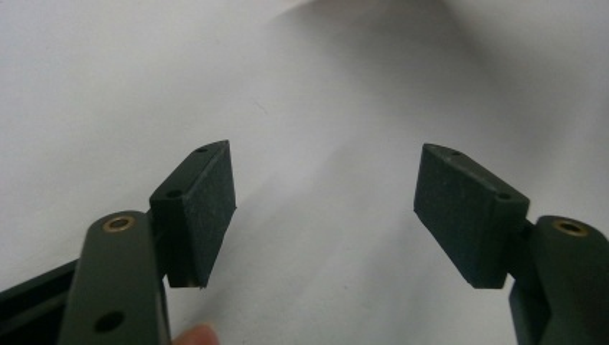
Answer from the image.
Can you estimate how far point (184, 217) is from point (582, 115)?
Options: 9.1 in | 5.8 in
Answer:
9.1 in
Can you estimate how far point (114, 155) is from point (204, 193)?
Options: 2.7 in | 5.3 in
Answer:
2.7 in
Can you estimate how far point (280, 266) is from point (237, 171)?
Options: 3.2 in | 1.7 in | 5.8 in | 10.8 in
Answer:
1.7 in
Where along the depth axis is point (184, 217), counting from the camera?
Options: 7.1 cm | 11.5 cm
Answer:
7.1 cm
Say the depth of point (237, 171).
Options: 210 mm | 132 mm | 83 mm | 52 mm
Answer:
132 mm
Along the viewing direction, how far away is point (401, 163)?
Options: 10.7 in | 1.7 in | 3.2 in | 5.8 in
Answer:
5.8 in
